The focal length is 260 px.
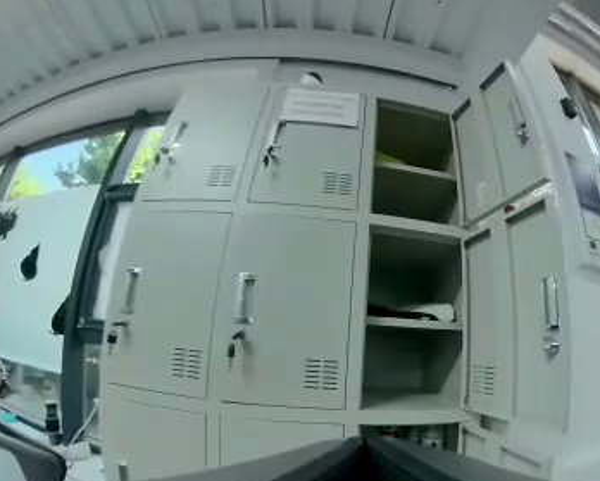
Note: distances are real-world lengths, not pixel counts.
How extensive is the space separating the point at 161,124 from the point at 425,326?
2.104 m

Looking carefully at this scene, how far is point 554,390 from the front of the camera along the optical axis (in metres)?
0.235

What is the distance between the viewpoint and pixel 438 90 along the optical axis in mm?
1466

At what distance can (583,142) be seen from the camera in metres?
1.322

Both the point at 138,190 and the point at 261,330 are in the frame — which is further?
the point at 138,190

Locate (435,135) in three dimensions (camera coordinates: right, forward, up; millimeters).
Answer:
(445, 834, 389)

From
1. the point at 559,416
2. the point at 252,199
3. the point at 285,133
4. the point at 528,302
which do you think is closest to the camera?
the point at 559,416

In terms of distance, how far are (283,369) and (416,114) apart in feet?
2.769

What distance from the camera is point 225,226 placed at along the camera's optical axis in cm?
63.4

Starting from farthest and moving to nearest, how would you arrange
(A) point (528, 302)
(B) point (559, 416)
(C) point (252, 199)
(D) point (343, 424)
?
1. (C) point (252, 199)
2. (D) point (343, 424)
3. (A) point (528, 302)
4. (B) point (559, 416)

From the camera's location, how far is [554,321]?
10.87 inches

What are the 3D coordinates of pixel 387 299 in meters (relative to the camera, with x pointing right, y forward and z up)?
(0.311, 0.889, -0.207)

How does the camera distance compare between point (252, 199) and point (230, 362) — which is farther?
point (252, 199)

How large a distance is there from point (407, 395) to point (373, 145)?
724mm

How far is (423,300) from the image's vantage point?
85.7 centimetres

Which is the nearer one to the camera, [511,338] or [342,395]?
[511,338]

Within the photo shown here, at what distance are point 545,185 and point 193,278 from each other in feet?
2.462

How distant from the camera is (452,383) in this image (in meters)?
0.556

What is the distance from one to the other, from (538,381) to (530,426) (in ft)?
0.269

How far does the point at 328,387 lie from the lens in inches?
18.47

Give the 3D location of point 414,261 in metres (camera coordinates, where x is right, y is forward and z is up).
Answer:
(0.364, 0.785, -0.057)

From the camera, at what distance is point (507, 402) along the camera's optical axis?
311 millimetres

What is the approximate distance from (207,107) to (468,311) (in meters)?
0.923
